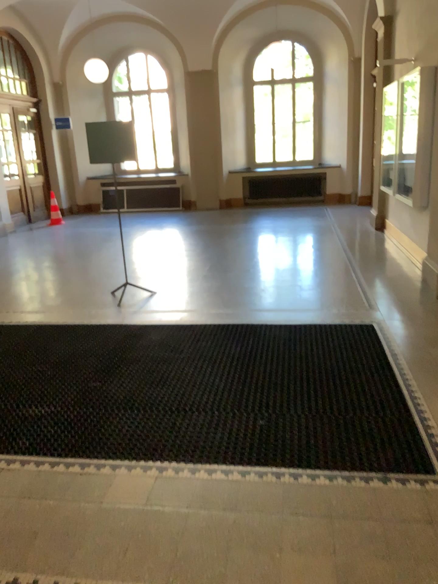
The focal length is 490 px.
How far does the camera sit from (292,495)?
7.09ft

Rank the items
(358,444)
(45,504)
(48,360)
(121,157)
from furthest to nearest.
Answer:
(121,157), (48,360), (358,444), (45,504)

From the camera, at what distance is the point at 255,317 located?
4.39 meters

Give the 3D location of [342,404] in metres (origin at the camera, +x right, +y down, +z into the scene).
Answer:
(0.73, 0.69, 2.87)

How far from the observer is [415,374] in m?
3.18

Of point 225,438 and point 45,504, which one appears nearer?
point 45,504

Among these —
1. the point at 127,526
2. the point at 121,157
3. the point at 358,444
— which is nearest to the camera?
the point at 127,526

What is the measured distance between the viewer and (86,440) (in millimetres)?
2645

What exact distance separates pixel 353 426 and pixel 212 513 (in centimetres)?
97

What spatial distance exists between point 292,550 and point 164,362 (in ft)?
6.24

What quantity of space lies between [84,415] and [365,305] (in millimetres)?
2776

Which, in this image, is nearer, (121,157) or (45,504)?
(45,504)

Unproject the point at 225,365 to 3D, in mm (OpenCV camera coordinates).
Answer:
(56, 566, 3484)

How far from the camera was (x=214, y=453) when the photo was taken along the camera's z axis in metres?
2.48

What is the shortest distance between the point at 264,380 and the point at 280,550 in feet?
4.58

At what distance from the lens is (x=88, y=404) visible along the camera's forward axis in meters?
3.04

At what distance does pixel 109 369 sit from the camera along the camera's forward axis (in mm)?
3516

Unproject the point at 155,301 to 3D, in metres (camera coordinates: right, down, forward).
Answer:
(-0.64, 0.16, 4.97)

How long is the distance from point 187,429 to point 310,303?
230 cm

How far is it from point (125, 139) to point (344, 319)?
2759 mm

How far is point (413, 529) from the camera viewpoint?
1935 mm

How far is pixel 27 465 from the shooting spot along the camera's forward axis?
2.47 metres

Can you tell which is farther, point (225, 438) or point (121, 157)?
point (121, 157)
